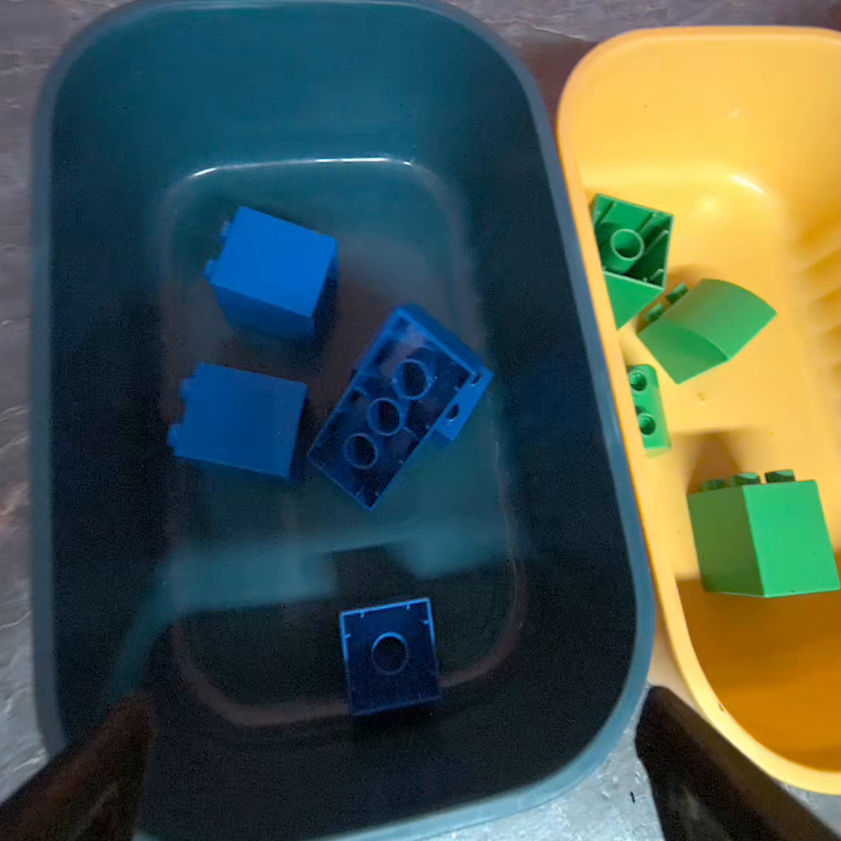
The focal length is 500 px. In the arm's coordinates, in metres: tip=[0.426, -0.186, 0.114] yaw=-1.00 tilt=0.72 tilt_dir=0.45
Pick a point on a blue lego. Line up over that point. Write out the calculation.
Blue lego: pixel (388, 633)
Going straight down, the gripper lands at: (365, 654)
Offset right in the image ≈ 0.009 m
Offset up in the image ≈ 0.006 m
Image right, in the arm's axes = (cos(yaw), sin(yaw)) = (cos(-1.00), sin(-1.00)) = (0.540, -0.841)
Image up, in the arm's axes = (-sin(yaw), cos(yaw)) = (0.841, 0.540)
Move = offset right × image right + offset up × image up = 0.009 × (0.540, -0.841) + 0.006 × (0.841, 0.540) = (0.010, -0.004) m
Target = tip + move = (0.426, -0.186) + (0.010, -0.004) = (0.436, -0.190) m
Distance to move = √(0.010² + (-0.004)²) = 0.011 m
Lined up already (within 0.02 m)? 0.011 < 0.02, so yes
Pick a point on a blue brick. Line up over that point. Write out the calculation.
Blue brick: pixel (236, 429)
Going straight down, the gripper lands at: (365, 654)
Offset right in the image ≈ -0.045 m
Offset up in the image ≈ 0.071 m
Image right, in the arm's axes = (cos(yaw), sin(yaw)) = (cos(-1.00), sin(-1.00)) = (0.540, -0.841)
Image up, in the arm's axes = (-sin(yaw), cos(yaw)) = (0.841, 0.540)
Move = offset right × image right + offset up × image up = -0.045 × (0.540, -0.841) + 0.071 × (0.841, 0.540) = (0.035, 0.076) m
Target = tip + move = (0.426, -0.186) + (0.035, 0.076) = (0.461, -0.110) m
Distance to move = √(0.035² + 0.076²) = 0.084 m
Lined up already (within 0.02 m)? 0.084 ≥ 0.02, so no
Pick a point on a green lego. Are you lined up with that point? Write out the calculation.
Green lego: pixel (759, 523)
Going straight down, the gripper lands at: (365, 654)
Offset right in the image ≈ 0.147 m
Offset up in the image ≈ 0.041 m
Image right, in the arm's axes = (cos(yaw), sin(yaw)) = (cos(-1.00), sin(-1.00)) = (0.540, -0.841)
Image up, in the arm's axes = (-sin(yaw), cos(yaw)) = (0.841, 0.540)
Move = offset right × image right + offset up × image up = 0.147 × (0.540, -0.841) + 0.041 × (0.841, 0.540) = (0.114, -0.101) m
Target = tip + move = (0.426, -0.186) + (0.114, -0.101) = (0.540, -0.287) m
Distance to move = √(0.114² + (-0.101)²) = 0.152 m
Lined up (within 0.02 m)? 0.152 ≥ 0.02, so no
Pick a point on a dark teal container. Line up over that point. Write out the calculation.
Dark teal container: pixel (349, 117)
Going straight down, the gripper lands at: (365, 654)
Offset right in the image ≈ -0.010 m
Offset up in the image ≈ 0.200 m
Image right, in the arm's axes = (cos(yaw), sin(yaw)) = (cos(-1.00), sin(-1.00)) = (0.540, -0.841)
Image up, in the arm's axes = (-sin(yaw), cos(yaw)) = (0.841, 0.540)
Move = offset right × image right + offset up × image up = -0.010 × (0.540, -0.841) + 0.200 × (0.841, 0.540) = (0.163, 0.116) m
Target = tip + move = (0.426, -0.186) + (0.163, 0.116) = (0.589, -0.070) m
Distance to move = √(0.163² + 0.116²) = 0.200 m
Lined up already (within 0.02 m)? 0.200 ≥ 0.02, so no
